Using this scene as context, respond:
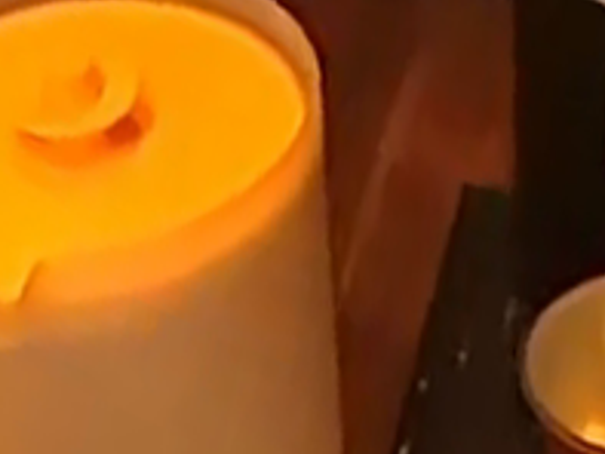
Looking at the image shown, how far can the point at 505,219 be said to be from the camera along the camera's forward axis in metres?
0.825

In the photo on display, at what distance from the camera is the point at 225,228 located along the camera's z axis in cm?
55.6

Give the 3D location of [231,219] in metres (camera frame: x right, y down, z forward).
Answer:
(-0.019, -0.002, 0.556)

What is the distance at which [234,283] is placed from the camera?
1.846ft

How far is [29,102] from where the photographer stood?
56.8 cm

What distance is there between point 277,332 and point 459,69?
0.402m

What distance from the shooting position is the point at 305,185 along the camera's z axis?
56.3 centimetres

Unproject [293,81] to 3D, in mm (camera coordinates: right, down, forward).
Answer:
(-3, -42, 591)

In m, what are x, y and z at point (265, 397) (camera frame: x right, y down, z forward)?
(-0.010, 0.049, 0.590)

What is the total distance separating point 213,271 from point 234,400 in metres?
0.047

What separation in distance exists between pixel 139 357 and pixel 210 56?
0.094m

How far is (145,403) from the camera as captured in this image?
0.583 meters

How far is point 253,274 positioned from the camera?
56.2cm

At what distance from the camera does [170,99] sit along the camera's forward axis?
59.2 centimetres

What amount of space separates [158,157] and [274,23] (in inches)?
2.28

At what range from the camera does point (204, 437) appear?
594 millimetres
